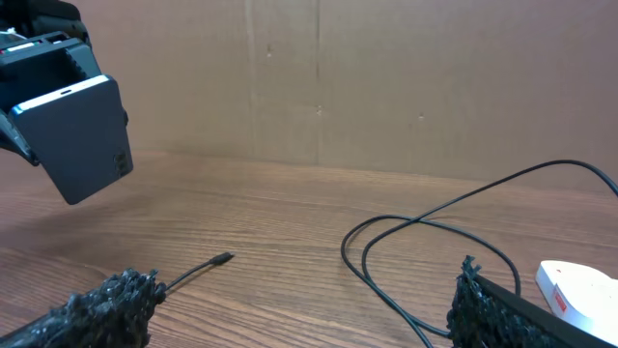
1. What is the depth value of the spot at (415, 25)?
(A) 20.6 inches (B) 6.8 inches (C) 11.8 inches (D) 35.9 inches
A
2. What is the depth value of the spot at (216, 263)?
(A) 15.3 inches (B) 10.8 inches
A
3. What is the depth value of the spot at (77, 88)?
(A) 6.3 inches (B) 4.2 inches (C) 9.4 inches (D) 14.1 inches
C
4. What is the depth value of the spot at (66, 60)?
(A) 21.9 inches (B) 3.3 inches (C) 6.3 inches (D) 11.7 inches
D
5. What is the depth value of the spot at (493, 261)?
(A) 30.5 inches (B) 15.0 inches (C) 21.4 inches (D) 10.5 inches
B
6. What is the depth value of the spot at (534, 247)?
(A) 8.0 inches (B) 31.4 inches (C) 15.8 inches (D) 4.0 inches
C
